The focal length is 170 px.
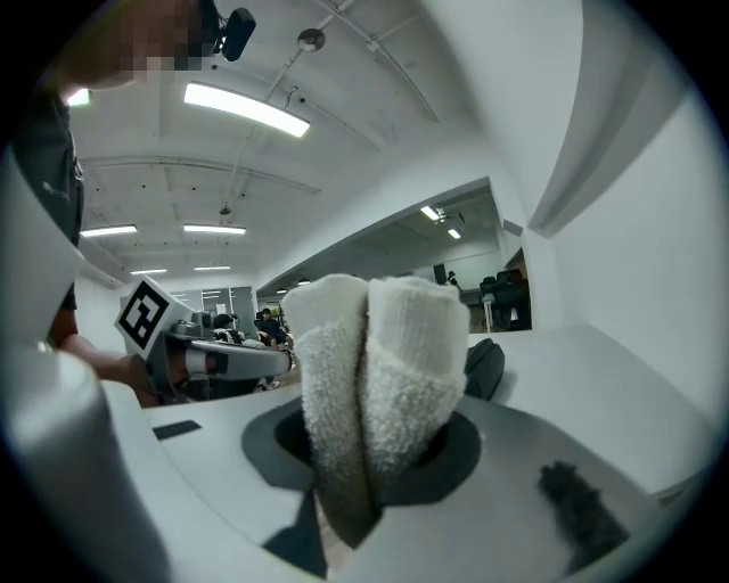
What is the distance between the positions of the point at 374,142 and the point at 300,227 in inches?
97.53

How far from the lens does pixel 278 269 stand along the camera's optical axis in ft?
15.477

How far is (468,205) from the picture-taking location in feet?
11.018

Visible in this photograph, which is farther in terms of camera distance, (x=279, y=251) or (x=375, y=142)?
(x=279, y=251)

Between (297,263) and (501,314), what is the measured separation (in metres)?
4.102

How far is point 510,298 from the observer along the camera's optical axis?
5.991ft

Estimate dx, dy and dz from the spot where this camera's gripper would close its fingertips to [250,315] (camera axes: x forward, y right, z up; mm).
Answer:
(5968, -4706, -840)

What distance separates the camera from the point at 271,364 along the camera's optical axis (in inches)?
6.21

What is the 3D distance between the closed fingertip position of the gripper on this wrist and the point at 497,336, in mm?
1023

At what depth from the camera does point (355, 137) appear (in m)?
2.057

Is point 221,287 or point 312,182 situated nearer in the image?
point 312,182

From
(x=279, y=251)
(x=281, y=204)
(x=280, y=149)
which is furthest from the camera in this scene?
(x=279, y=251)

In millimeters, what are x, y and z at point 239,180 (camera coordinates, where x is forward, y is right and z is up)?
(2433, -2399, 2128)

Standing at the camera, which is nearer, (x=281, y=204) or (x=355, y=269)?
(x=281, y=204)

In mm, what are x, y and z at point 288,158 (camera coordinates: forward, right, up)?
(2242, -1293, 2213)

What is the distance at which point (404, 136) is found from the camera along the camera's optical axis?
1.893 metres

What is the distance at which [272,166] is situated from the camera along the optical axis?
2.305 meters

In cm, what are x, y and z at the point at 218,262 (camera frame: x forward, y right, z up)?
(519.2, -560.1, 117.4)

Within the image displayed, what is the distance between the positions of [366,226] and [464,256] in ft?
15.068

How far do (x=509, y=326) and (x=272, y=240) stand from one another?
6.079 metres

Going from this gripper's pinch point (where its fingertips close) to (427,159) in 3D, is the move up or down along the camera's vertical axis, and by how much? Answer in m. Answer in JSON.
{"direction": "up", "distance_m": 1.719}

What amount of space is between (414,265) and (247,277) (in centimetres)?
651.6

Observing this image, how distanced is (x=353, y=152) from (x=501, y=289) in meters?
3.061

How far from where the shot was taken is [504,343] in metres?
0.695

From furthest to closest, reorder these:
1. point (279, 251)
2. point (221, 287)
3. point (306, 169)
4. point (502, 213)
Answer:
point (221, 287) → point (279, 251) → point (306, 169) → point (502, 213)

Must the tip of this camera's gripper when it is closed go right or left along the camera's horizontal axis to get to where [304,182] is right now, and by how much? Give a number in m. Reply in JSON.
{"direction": "left", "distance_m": 1.225}

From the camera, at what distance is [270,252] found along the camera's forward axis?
5.099 metres
